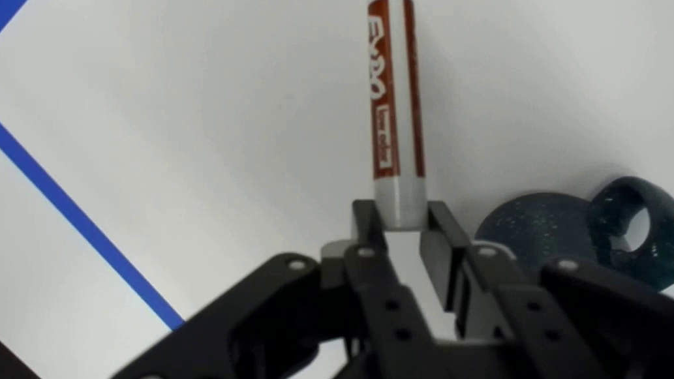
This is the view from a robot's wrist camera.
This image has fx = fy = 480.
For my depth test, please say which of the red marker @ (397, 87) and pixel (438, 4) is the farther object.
pixel (438, 4)
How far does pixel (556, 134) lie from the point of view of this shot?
29.9 cm
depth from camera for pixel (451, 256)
13.7 cm
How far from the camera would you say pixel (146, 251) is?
41.8 cm
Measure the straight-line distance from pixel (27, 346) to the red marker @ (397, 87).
56.5 cm
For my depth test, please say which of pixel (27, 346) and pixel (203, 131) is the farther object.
pixel (27, 346)
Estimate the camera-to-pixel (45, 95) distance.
35.9 cm
